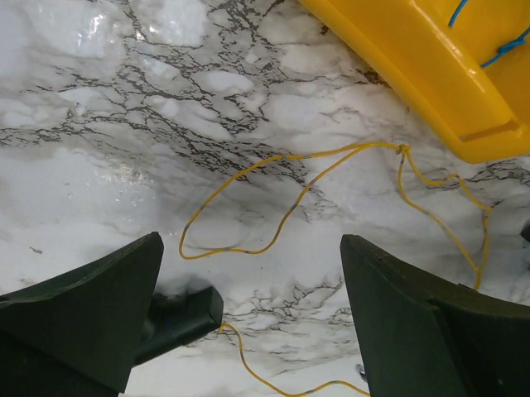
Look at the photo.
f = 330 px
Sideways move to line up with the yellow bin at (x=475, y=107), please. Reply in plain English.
I'd say 8.6 cm to the right.

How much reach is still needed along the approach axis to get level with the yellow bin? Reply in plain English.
2.5 cm in the pointing direction.

